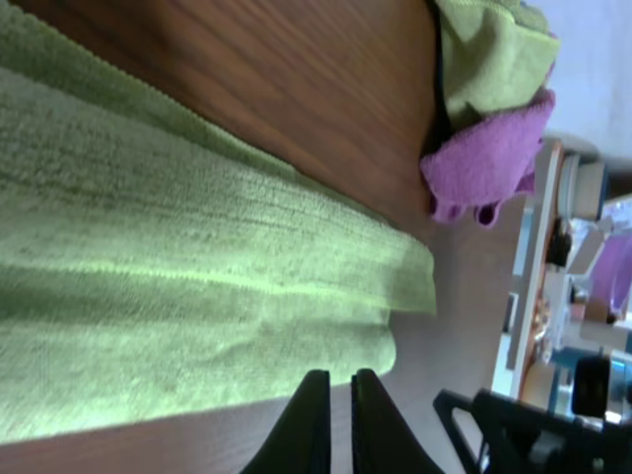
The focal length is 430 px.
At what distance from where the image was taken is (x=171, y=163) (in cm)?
16.0

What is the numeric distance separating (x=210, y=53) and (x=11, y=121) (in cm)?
8.7

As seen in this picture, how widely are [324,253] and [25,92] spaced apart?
0.511 ft

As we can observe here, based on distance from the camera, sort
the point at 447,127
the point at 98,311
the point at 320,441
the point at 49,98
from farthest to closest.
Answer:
the point at 447,127
the point at 98,311
the point at 49,98
the point at 320,441

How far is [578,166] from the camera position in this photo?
45.98 inches

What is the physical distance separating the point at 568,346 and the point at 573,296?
8.72 inches

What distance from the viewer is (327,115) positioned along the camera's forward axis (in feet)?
0.84

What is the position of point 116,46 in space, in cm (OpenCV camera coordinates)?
(-6.9, -6.6, 15.1)

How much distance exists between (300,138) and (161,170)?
0.10m

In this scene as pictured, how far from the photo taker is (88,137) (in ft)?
0.45

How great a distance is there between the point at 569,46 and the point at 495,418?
0.70m

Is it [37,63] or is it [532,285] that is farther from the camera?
[532,285]

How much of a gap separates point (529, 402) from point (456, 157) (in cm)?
100.7

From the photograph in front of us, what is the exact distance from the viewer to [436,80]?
1.250 feet

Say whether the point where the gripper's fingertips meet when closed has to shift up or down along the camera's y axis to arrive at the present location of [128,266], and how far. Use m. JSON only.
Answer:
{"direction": "up", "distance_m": 0.023}

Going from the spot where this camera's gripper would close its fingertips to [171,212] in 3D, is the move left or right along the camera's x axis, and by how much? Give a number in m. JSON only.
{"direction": "left", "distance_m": 0.056}

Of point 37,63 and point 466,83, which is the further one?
point 466,83

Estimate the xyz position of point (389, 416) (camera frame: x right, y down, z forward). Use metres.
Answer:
(0.012, 0.029, 0.068)

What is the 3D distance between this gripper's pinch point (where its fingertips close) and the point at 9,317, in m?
0.10

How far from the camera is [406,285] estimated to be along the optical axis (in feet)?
1.07

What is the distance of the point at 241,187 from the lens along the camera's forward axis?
187 millimetres

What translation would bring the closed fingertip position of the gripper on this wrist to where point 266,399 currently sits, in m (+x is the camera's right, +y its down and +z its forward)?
(-0.029, 0.052, 0.132)

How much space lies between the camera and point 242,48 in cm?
19.6

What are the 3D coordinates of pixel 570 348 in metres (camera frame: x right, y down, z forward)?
(0.909, 0.397, 1.477)

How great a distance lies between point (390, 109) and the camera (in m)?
0.32

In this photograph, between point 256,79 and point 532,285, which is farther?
point 532,285

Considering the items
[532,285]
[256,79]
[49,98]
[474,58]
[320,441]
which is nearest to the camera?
[320,441]
